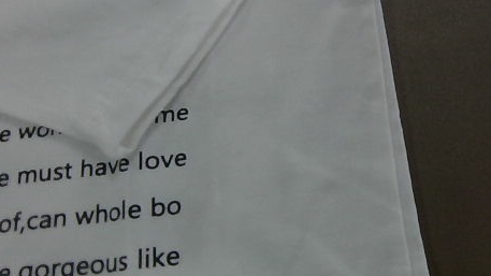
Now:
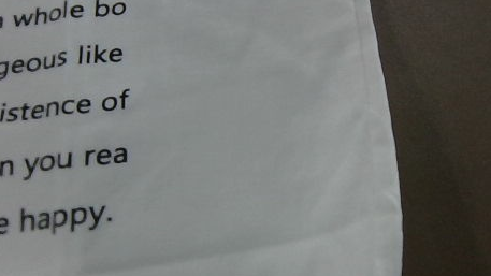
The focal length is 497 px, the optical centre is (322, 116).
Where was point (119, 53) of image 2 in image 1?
[176, 256]
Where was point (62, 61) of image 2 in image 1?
[123, 266]
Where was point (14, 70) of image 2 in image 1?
[79, 272]
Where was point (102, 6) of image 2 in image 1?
[158, 205]
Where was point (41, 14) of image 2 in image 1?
[101, 212]
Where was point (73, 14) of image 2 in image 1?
[131, 214]
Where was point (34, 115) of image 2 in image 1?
out of view
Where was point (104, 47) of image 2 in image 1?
[162, 250]
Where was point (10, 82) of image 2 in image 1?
out of view
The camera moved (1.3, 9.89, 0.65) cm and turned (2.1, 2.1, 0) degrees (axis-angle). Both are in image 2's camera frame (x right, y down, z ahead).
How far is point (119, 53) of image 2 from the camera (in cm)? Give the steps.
Same point in image 1: (176, 256)
Lens distortion: small
Without the rotation = (176, 256) rotated by (-2.1, -2.1, 0) degrees = (154, 278)
Disparity in y = 278 - 53 = 225 px
Pixels from centre = 278 - 116 = 162 px
Depth = (focal length * move down - pixels from centre * move ahead) / disparity = (497 * 9.89 - 162 * 0.65) / 225 = (4915.33 - 105.3) / 225 = 4810.03 / 225 = 21.4 cm
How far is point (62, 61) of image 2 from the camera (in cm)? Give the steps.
Same point in image 1: (123, 266)
Lens distortion: small
Without the rotation = (123, 266) rotated by (-2.1, -2.1, 0) degrees = (99, 289)
Disparity in y = 289 - 61 = 228 px
Pixels from centre = 289 - 116 = 173 px
Depth = (focal length * move down - pixels from centre * move ahead) / disparity = (497 * 9.89 - 173 * 0.65) / 228 = (4915.33 - 112.45) / 228 = 4802.88 / 228 = 21.1 cm
